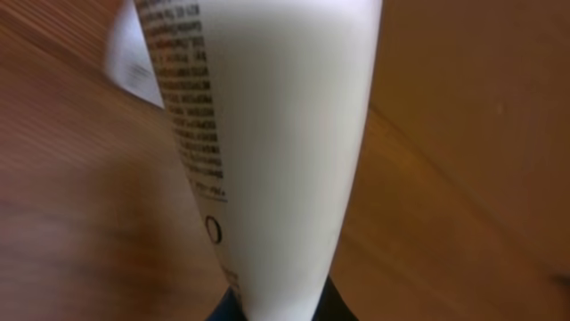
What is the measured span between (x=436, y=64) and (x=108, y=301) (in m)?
0.351

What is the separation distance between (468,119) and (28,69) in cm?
41.6

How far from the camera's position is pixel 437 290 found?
0.363 m

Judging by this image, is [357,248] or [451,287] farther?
[451,287]

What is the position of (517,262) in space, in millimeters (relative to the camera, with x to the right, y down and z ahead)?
(372, 163, 453)

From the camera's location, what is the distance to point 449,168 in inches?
15.55

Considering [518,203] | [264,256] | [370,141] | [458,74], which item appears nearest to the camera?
[264,256]

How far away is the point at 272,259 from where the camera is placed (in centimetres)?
6.4

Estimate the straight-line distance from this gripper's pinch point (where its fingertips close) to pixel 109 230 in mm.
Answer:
181

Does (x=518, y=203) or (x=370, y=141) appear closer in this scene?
(x=370, y=141)

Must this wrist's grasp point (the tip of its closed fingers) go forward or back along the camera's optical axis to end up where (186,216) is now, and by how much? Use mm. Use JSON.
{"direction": "forward", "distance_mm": 150}

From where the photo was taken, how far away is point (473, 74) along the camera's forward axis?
280 millimetres

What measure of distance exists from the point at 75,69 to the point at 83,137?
0.182 feet

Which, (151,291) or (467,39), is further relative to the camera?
(467,39)

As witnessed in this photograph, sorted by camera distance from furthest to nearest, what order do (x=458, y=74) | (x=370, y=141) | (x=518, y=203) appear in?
(x=518, y=203), (x=370, y=141), (x=458, y=74)

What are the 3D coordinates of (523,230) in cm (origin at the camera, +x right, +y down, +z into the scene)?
(38.1, 11.2, 45.2)

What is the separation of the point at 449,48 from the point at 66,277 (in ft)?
1.202

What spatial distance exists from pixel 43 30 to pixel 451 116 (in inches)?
15.63

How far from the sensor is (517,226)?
450mm

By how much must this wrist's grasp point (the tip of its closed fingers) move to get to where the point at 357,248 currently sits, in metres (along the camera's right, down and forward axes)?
(0.083, 0.064, 0.224)

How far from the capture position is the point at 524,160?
1.125ft

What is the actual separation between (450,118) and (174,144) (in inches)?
11.84

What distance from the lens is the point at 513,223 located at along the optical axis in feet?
1.461

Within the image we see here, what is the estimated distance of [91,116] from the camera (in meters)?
0.226

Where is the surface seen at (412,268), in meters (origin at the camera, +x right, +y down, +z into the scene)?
(0.159, 0.134, 0.351)

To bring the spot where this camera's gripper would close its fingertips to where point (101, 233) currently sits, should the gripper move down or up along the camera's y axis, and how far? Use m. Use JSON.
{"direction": "down", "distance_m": 0.021}

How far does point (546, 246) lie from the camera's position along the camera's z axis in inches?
18.44
